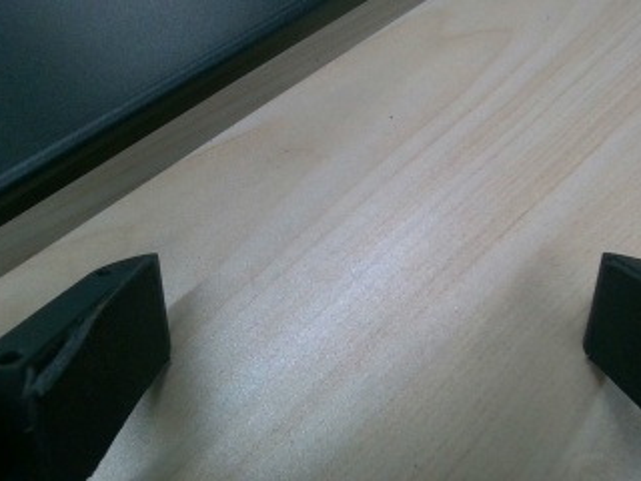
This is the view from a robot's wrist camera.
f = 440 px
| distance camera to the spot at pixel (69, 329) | 6.8cm |
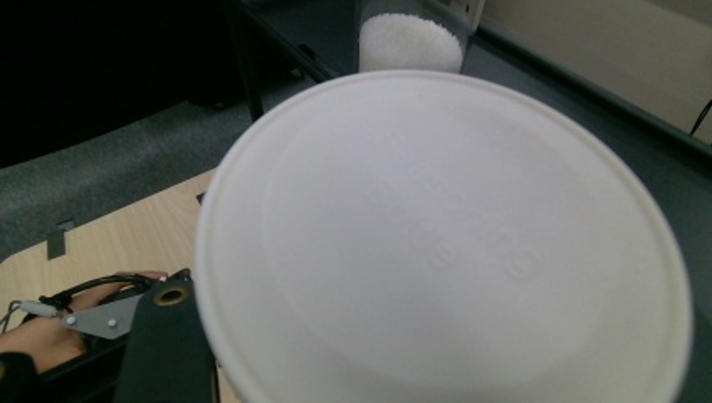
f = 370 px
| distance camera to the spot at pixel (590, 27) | 159.0cm |
